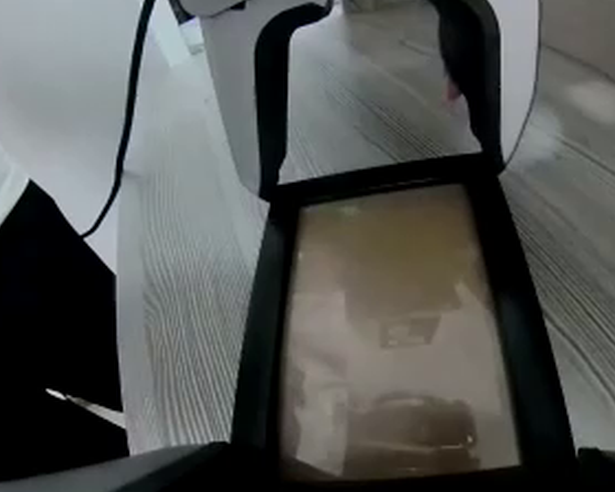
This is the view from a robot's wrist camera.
Operator: How far away from the viewer does pixel (251, 200) sit? Tell me briefly.
Robot: Estimated at 0.231 meters.
Operator: How far away does pixel (295, 163) sit from the point where this was shot? Tell me briefly.
Robot: 0.245 meters or so.
Operator: Find the depth of pixel (541, 403). Answer in a sentence.
Robot: I'd estimate 0.079 meters.
Operator: which one is more distant pixel (352, 3) or pixel (286, 249)
Answer in a sentence.
Robot: I'd go with pixel (352, 3).
Operator: In this picture, how far from the camera is pixel (490, 106)? Tell me briefly.
Robot: Approximately 0.125 meters.
Operator: What's the z-distance of pixel (286, 253) from the camera? Answer in a sentence.
Robot: Pixel (286, 253) sits about 0.143 meters away.
